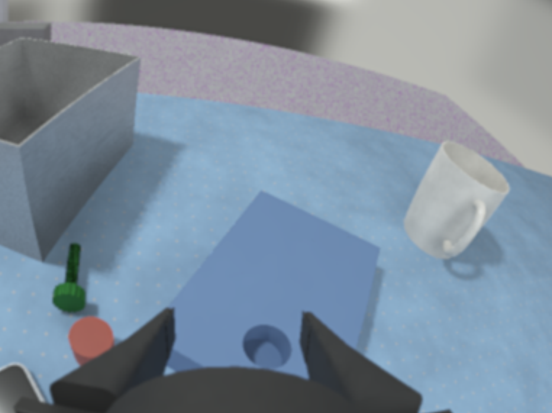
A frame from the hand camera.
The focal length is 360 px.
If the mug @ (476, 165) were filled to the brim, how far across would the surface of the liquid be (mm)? 89
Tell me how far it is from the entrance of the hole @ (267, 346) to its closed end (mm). 20
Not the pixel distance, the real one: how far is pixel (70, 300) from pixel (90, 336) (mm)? 35
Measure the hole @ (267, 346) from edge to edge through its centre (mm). 32
